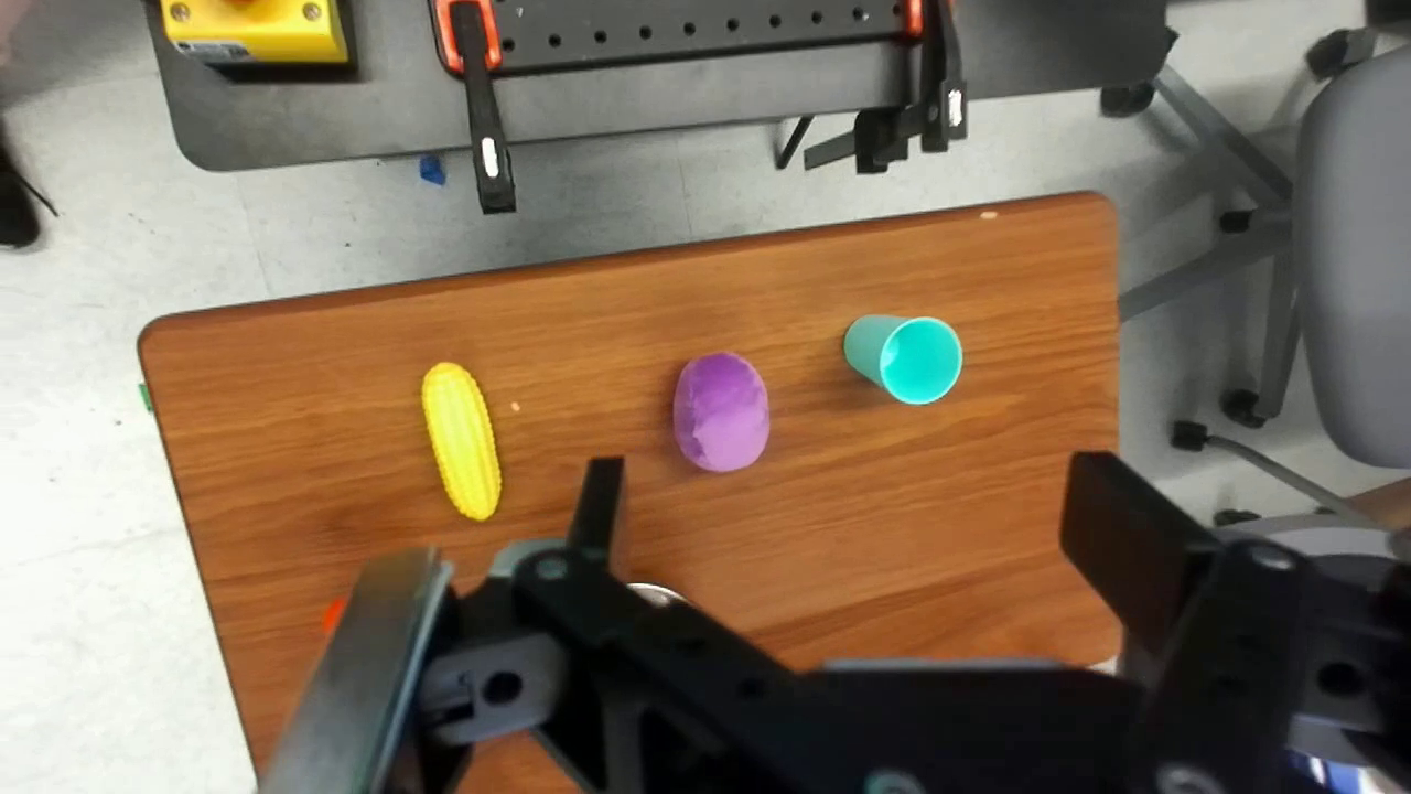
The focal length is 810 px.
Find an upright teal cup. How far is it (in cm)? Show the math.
Position in the image: (903, 360)
Opposite edges: (845, 359), (962, 362)
Size in the image = sqrt((962 - 845)^2 + (362 - 359)^2) = 117 px
Real size ≈ 7.4 cm
Depth = focal length * real size / size in the image = 810 * 7.4 / 117 = 51.2 cm
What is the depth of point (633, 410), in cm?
50.1
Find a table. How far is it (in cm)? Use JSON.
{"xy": [937, 528], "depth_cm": 56.7}
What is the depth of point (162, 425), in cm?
44.3
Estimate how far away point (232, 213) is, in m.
1.07
